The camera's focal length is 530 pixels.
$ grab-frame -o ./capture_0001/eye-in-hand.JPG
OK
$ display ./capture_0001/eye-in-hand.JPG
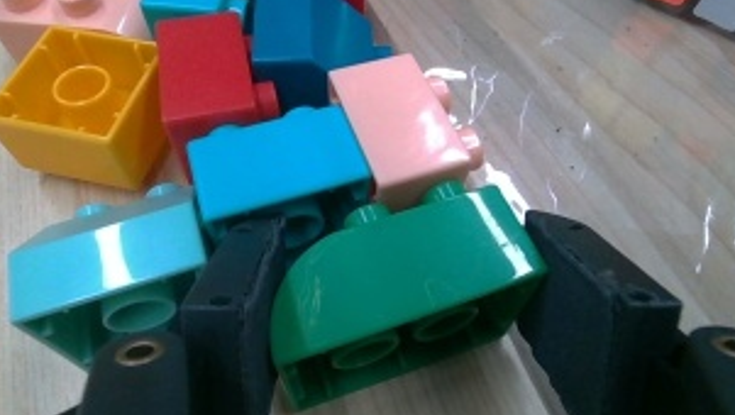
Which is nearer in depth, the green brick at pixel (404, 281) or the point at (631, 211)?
the green brick at pixel (404, 281)

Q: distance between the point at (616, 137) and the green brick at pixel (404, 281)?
3.9 in

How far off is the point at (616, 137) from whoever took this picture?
5.8 in

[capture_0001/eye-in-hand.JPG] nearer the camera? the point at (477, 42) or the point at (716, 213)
the point at (716, 213)

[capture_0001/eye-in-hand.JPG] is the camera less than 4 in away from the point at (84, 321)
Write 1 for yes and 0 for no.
1

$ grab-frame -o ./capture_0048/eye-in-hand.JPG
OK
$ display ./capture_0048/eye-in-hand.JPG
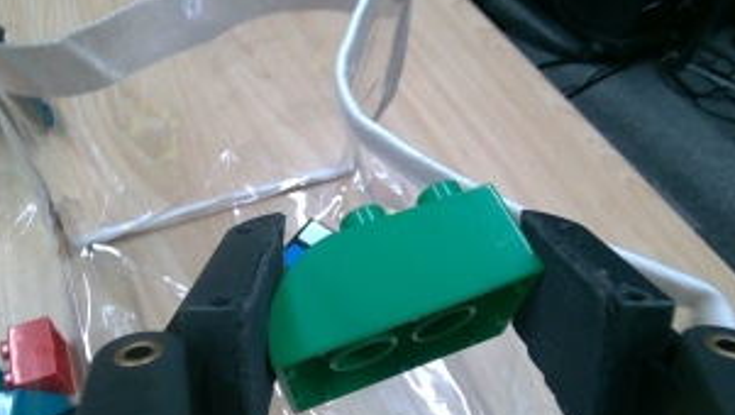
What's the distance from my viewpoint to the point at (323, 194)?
14.7 in

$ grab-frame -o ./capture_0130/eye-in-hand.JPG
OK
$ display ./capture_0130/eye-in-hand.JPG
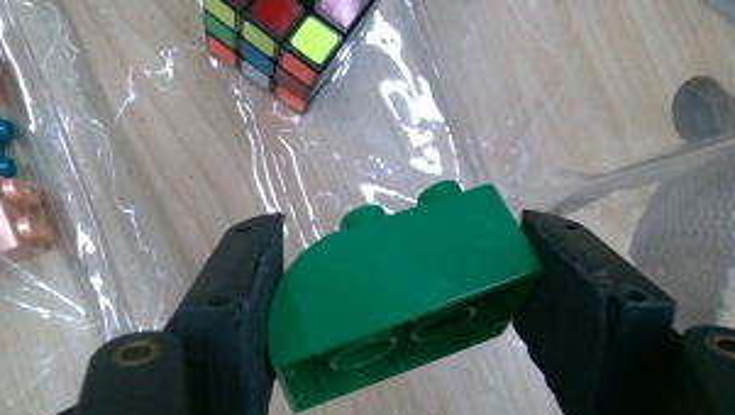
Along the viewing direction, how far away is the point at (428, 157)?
10.6 in

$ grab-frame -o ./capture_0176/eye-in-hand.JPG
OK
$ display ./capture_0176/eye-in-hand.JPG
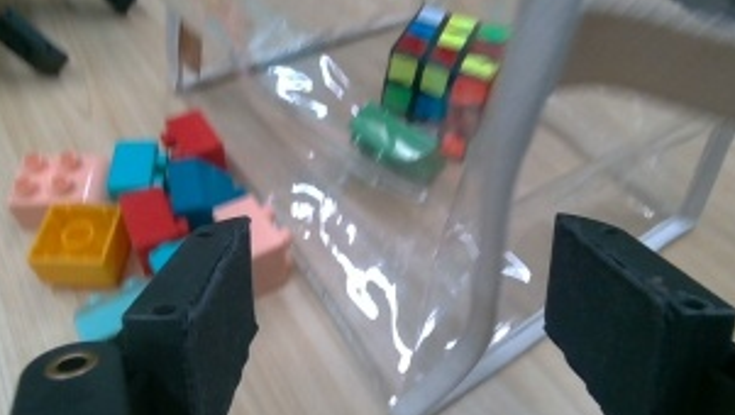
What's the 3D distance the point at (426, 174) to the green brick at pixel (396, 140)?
1.1 in

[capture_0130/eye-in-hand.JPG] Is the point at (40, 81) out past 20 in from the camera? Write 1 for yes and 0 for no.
0

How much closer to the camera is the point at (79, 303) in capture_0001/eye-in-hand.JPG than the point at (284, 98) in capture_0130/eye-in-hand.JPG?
6.4 in

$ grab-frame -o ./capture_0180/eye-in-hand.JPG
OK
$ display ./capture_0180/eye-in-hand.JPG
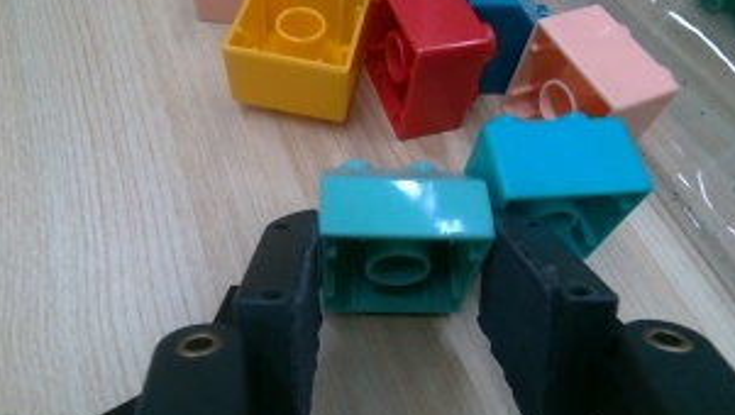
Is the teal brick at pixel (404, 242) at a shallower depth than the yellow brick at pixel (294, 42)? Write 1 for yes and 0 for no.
1

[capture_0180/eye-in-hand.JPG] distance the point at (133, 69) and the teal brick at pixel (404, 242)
4.3 in

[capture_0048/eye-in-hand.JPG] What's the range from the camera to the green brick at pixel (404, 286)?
3.3 in

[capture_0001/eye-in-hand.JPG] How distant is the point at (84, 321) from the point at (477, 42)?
5.2 in

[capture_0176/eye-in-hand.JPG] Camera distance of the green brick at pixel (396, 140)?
10.7 in

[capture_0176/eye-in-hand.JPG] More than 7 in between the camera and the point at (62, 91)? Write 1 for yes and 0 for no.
1

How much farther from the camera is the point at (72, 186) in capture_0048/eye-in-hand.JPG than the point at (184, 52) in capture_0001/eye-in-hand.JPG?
9.2 in

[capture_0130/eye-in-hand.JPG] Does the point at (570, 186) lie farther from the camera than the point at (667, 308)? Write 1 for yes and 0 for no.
1

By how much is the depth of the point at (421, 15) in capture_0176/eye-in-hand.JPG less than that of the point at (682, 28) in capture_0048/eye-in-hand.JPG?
53.0 in

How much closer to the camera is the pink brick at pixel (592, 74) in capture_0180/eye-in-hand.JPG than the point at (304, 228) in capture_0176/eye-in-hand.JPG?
5.7 in

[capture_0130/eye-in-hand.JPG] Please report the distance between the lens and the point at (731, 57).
12.8 in

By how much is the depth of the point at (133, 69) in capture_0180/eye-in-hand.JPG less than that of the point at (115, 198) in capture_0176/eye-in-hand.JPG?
3.3 in

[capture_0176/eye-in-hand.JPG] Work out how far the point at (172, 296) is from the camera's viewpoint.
2.8 in

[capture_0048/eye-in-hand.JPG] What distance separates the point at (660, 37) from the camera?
64.7 in

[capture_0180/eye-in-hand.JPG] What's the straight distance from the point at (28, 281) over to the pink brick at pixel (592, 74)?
5.4 in

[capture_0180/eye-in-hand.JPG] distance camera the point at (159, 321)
4.6 in

